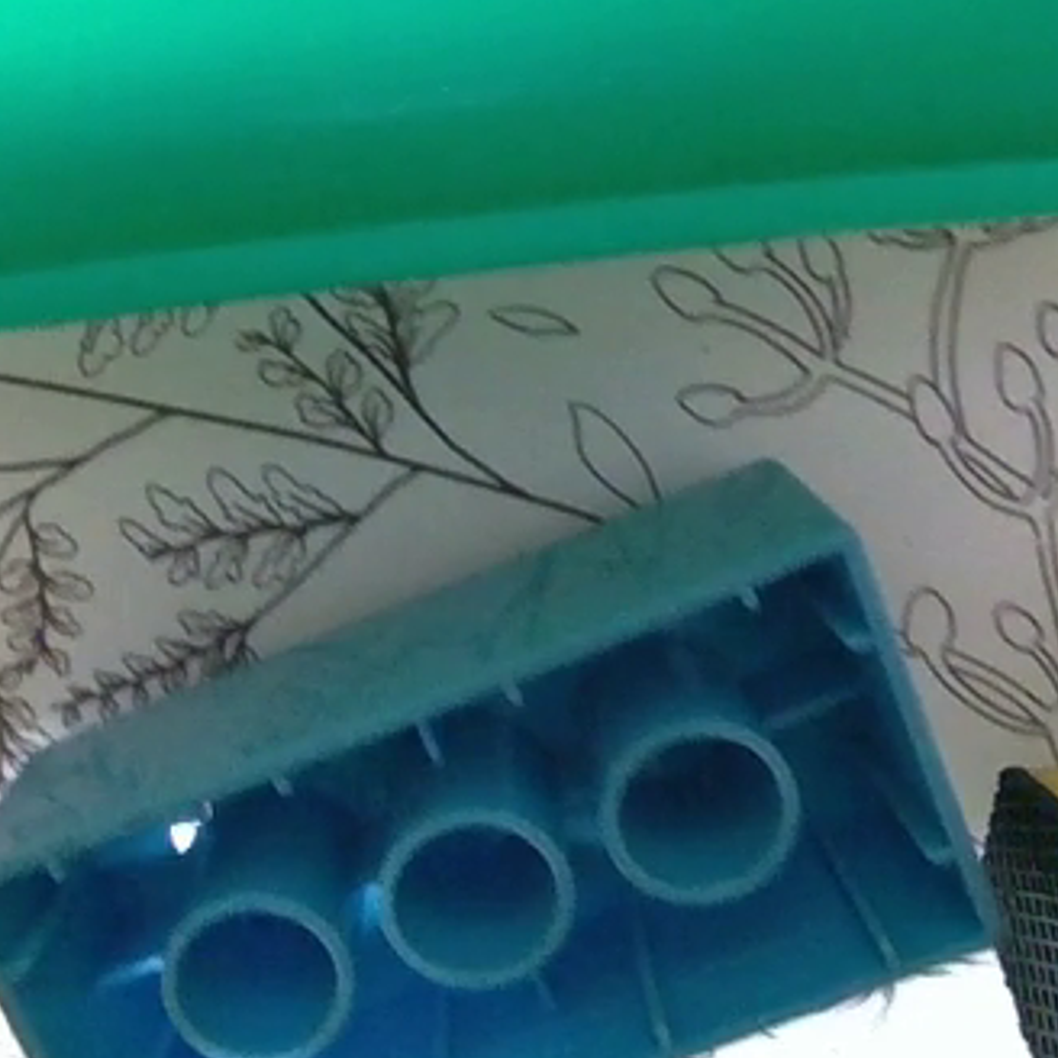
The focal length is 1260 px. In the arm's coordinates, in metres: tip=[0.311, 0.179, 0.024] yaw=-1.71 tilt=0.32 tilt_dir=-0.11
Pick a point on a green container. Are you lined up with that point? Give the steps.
Green container: pixel (388, 37)
Where the gripper would land: (473, 836)
Offset right in the image ≈ -0.004 m
Offset up in the image ≈ 0.054 m
Image right, in the arm's axes = (cos(yaw), sin(yaw)) = (cos(-1.71), sin(-1.71)) = (-0.139, -0.990)
Image up, in the arm's axes = (-sin(yaw), cos(yaw)) = (0.990, -0.139)
Move = offset right · image right + offset up · image up = -0.004 · (-0.139, -0.990) + 0.054 · (0.990, -0.139) = (0.054, -0.004) m
Target = tip + move = (0.311, 0.179) + (0.054, -0.004) = (0.365, 0.175) m
Length of the move = √(0.054² + (-0.004)²) = 0.054 m
Lined up (within 0.02 m)? 0.054 ≥ 0.02, so no
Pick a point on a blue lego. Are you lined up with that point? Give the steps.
Blue lego: pixel (482, 782)
Where the gripper would land: (473, 836)
Offset right in the image ≈ 0.001 m
Offset up in the image ≈ 0.008 m
Image right, in the arm's axes = (cos(yaw), sin(yaw)) = (cos(-1.71), sin(-1.71)) = (-0.139, -0.990)
Image up, in the arm's axes = (-sin(yaw), cos(yaw)) = (0.990, -0.139)
Move = offset right · image right + offset up · image up = 0.001 · (-0.139, -0.990) + 0.008 · (0.990, -0.139) = (0.008, -0.002) m
Target = tip + move = (0.311, 0.179) + (0.008, -0.002) = (0.319, 0.177) m
Length of the move = √(0.008² + (-0.002)²) = 0.008 m
Lined up (within 0.02 m)? 0.008 < 0.02, so yes
